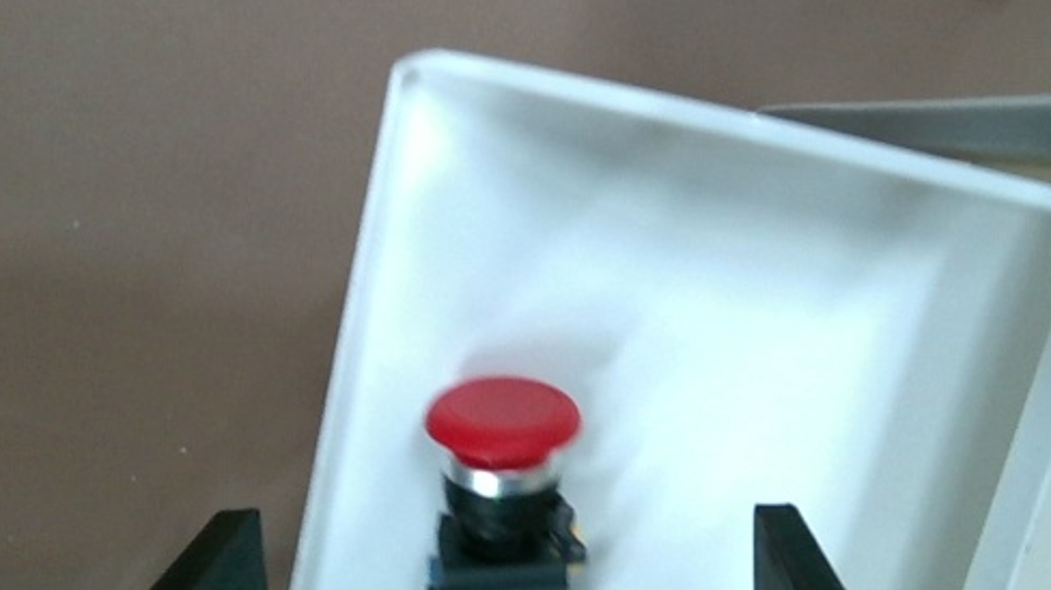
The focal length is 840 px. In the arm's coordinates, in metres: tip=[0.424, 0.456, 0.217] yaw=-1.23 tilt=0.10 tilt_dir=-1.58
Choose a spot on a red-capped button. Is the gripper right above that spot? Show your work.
Red-capped button: pixel (498, 420)
Spot straight below the gripper: (501, 443)
Error right in the picture ~ -0.001 m
Error up in the picture ~ 0.003 m
Picture right, in the arm's axes = (cos(yaw), sin(yaw)) = (cos(-1.23), sin(-1.23)) = (0.334, -0.942)
Picture up, in the arm's axes = (-sin(yaw), cos(yaw)) = (0.942, 0.334)
Move = error right * picture right + error up * picture up = -0.001 * (0.334, -0.942) + 0.003 * (0.942, 0.334) = (0.002, 0.002) m
New position = tip + move = (0.424, 0.456) + (0.002, 0.002) = (0.426, 0.458) m
Length of the move = sqrt(0.002**2 + 0.002**2) = 0.003 m
Lined up (within 0.02 m)? 0.003 < 0.02, so yes
